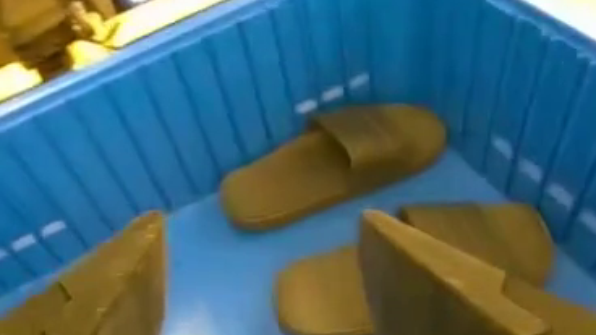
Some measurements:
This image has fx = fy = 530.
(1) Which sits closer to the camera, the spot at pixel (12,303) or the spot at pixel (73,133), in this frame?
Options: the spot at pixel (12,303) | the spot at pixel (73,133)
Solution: the spot at pixel (73,133)
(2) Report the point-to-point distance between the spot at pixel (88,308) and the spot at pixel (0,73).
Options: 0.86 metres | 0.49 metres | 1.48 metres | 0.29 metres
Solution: 0.86 metres
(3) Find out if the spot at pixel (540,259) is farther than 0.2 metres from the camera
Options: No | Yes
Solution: Yes
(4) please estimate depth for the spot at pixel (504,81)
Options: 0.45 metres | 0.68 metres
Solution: 0.45 metres
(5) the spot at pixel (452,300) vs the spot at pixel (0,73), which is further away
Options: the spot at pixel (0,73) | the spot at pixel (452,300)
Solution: the spot at pixel (0,73)
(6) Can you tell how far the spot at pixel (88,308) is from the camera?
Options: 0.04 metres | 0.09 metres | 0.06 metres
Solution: 0.06 metres
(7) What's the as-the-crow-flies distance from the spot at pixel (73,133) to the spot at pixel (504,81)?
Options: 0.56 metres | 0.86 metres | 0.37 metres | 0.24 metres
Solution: 0.37 metres
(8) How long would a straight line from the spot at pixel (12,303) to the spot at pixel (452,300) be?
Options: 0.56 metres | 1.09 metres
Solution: 0.56 metres
